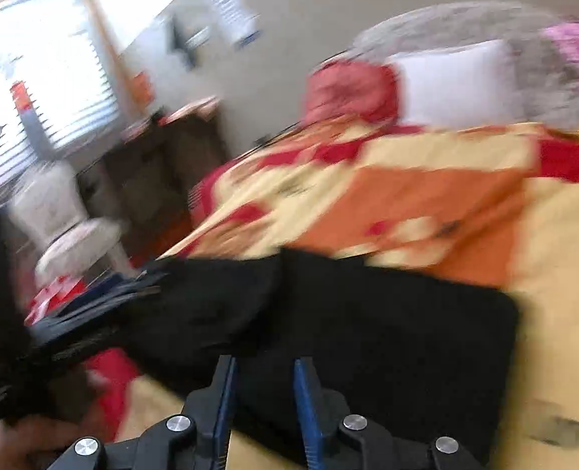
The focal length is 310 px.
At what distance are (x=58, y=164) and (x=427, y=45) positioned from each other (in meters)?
2.203

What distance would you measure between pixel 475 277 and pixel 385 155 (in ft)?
0.827

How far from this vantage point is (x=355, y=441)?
65 millimetres

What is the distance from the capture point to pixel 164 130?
172.7 centimetres

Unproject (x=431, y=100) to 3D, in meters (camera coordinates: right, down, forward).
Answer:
(0.414, -0.404, 0.775)

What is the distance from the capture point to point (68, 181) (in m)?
1.695

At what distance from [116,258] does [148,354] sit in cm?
171.8

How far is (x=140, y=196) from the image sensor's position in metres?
2.340

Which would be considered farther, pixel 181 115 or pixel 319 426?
pixel 181 115

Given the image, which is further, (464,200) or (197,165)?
(197,165)

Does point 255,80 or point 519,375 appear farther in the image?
point 255,80

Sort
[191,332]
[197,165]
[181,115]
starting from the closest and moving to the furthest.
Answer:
[191,332] → [181,115] → [197,165]

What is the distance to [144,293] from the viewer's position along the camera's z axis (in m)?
0.141

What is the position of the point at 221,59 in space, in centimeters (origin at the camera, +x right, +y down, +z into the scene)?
(-39.5, -113.7, 171.2)

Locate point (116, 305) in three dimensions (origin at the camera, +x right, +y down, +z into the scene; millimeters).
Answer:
(-82, 31, 127)

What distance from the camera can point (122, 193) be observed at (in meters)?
1.542

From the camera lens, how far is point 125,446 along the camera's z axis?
2.30 inches

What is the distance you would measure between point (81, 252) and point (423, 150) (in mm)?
1718

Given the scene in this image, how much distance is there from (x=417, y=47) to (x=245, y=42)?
1084 mm

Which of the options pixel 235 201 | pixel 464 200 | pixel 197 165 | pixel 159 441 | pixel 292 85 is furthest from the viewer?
pixel 197 165

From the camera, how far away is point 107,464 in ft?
0.165

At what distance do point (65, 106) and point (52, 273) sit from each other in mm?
1484

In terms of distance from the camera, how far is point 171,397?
0.191 m
